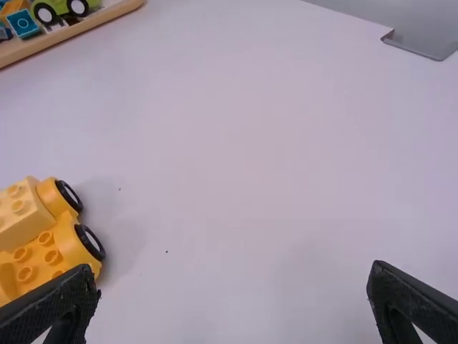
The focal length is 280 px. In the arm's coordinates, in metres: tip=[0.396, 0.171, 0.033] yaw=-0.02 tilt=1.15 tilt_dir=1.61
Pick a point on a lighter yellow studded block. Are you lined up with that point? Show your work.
Lighter yellow studded block: at (21, 211)
Where the gripper would land if lowered vertically: (250, 323)
Offset right in the image: about -0.130 m
Offset up in the image: about 0.056 m
Image right, in the arm's axes = (cos(yaw), sin(yaw)) = (cos(-0.02), sin(-0.02)) = (1.000, -0.020)
Image up, in the arm's axes = (-sin(yaw), cos(yaw)) = (0.020, 1.000)
Move = offset right * image right + offset up * image up = -0.130 * (1.000, -0.020) + 0.056 * (0.020, 1.000) = (-0.129, 0.059) m
New position = tip + move = (0.396, 0.171) + (-0.129, 0.059) = (0.267, 0.230) m
Length of the move = sqrt((-0.129)^2 + 0.059^2) = 0.142 m
Lined up (within 0.02 m)? 0.142 >= 0.02, so no
